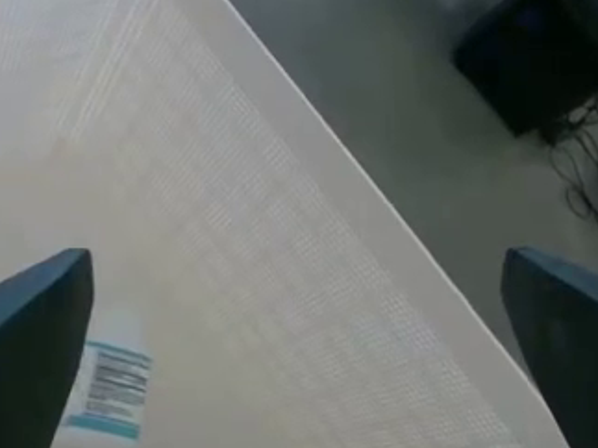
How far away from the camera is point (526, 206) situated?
2679 mm

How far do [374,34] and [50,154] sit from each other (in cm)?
241.3

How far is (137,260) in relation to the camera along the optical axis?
0.443 meters

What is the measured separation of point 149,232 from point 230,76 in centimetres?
15.0

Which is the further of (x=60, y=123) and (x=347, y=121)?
(x=347, y=121)

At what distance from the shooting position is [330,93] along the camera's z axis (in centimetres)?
229.2

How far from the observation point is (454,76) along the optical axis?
2847mm

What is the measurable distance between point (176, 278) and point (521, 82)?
2683 millimetres

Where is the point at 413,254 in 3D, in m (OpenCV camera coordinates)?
(0.058, 0.015, 0.313)

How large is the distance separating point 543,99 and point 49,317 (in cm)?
296.1

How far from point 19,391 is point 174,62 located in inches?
11.57

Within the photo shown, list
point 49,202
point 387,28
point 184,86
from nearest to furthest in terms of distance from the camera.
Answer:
1. point 184,86
2. point 49,202
3. point 387,28

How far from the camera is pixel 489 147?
2.726 m

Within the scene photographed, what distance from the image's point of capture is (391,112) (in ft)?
8.040

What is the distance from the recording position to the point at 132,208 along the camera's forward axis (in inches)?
16.90

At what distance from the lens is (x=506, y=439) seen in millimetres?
331

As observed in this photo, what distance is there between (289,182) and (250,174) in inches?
1.08

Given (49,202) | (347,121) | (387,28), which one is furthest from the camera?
(387,28)

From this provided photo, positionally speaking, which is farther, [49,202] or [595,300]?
[49,202]

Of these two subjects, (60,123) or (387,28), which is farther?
(387,28)

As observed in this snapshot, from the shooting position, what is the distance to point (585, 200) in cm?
298.2

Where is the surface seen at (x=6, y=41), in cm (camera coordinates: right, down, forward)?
(-15.3, -9.5, 30.0)

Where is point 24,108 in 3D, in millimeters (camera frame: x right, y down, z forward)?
(-172, -72, 365)
